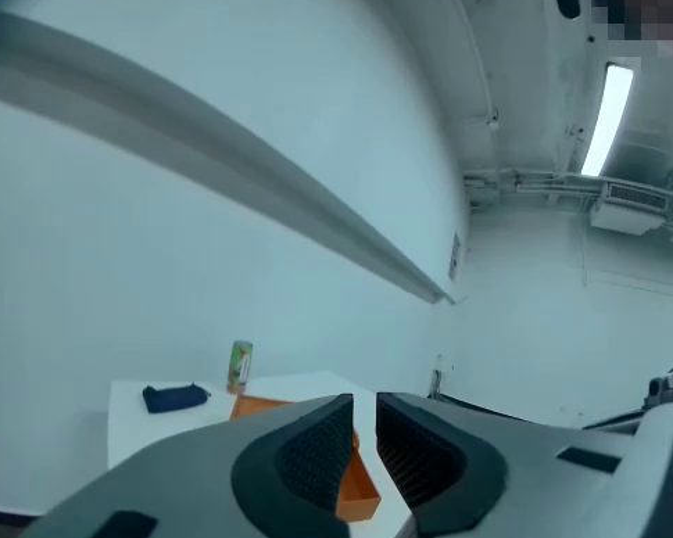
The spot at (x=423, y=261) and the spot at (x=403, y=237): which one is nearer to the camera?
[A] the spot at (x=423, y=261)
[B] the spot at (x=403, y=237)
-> [B] the spot at (x=403, y=237)
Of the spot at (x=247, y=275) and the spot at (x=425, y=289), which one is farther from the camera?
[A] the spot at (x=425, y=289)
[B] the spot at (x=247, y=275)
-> [A] the spot at (x=425, y=289)
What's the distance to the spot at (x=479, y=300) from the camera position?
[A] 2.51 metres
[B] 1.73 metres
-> [A] 2.51 metres
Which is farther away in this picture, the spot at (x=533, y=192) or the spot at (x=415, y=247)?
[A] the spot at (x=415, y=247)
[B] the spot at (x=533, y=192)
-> [B] the spot at (x=533, y=192)
